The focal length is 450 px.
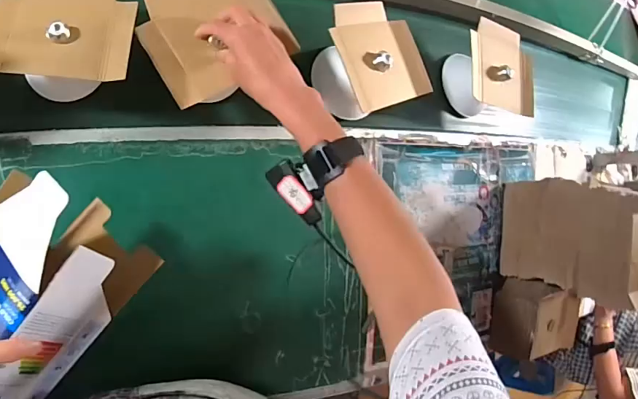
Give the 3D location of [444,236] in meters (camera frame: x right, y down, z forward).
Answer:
(0.220, 0.062, 0.754)

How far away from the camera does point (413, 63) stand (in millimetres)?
629

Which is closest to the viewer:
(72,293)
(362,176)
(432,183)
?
(72,293)

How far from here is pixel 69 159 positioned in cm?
50.5

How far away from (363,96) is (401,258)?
0.836ft

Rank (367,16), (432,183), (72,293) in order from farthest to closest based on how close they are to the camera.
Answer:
(432,183), (367,16), (72,293)

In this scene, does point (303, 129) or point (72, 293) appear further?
point (303, 129)

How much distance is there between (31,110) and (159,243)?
0.29 metres

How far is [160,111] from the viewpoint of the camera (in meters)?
0.60

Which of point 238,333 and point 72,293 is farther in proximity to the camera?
point 238,333

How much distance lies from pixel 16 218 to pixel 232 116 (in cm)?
35.9

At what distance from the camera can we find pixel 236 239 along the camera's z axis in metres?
0.61

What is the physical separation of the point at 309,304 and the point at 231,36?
39.9cm

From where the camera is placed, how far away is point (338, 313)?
681mm

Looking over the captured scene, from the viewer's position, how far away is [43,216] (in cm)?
30.5

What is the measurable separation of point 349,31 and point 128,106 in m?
0.33

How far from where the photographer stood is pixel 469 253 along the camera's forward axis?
0.79 metres

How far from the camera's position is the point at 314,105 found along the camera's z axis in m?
0.43

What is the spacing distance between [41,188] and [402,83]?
0.49m

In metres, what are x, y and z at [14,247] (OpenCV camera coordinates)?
(-0.242, 0.040, 0.299)

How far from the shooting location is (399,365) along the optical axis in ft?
1.04

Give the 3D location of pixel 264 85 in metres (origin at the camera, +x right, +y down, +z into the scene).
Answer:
(-0.050, -0.111, 0.428)
